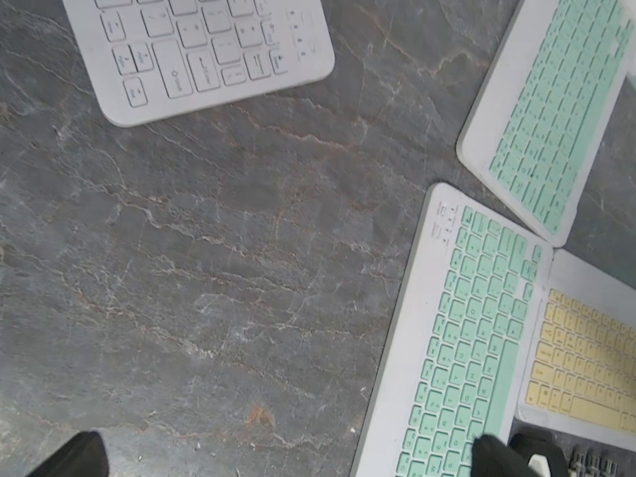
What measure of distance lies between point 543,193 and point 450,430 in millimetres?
207

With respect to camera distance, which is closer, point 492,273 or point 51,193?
point 51,193

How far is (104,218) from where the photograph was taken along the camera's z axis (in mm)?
194

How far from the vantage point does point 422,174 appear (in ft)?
0.97

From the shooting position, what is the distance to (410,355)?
0.942 ft

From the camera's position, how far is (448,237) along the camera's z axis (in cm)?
30.3

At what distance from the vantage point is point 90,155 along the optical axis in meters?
0.19

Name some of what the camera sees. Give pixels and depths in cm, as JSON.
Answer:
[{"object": "white keypad", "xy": [189, 17], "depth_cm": 21.2}]

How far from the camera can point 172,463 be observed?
0.21 metres

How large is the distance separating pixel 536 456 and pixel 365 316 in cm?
20.8

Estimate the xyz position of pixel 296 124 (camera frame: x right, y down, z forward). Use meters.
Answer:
(-0.015, -0.070, 0.247)

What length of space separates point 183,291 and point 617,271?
434 mm

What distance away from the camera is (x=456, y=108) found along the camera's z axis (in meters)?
0.31

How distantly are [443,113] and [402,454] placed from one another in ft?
0.80

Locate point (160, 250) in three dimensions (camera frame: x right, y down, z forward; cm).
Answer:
(-9.0, 0.6, 20.8)

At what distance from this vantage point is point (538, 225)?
1.152 feet

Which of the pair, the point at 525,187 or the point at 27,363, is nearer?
the point at 27,363
